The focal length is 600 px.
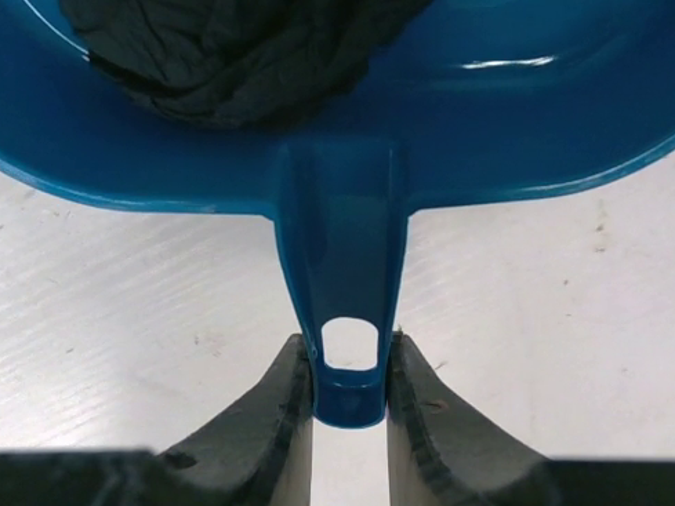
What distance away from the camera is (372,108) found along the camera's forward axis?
0.333 ft

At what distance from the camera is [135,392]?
197mm

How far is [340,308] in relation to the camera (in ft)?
0.376

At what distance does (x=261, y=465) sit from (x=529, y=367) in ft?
0.568

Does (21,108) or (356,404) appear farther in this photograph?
(356,404)

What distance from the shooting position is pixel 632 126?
0.279ft

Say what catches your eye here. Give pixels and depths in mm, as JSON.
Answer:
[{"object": "dark crumpled wad", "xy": [242, 8], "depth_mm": 78}]

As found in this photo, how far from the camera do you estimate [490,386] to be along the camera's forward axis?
0.747ft

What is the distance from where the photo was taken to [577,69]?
101mm

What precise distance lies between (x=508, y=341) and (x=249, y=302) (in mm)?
96

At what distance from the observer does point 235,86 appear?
0.084 meters

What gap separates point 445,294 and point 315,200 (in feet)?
0.363

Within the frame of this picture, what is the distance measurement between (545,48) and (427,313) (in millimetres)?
110

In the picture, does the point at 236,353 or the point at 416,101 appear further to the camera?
the point at 236,353

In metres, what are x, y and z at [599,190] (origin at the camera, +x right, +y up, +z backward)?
(0.081, 0.019, -0.183)

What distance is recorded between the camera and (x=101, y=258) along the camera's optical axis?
16.5 centimetres

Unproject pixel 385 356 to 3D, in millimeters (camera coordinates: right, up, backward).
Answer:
(10, -23, -133)

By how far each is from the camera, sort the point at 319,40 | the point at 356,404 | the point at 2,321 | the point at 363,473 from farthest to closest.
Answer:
the point at 363,473 → the point at 2,321 → the point at 356,404 → the point at 319,40
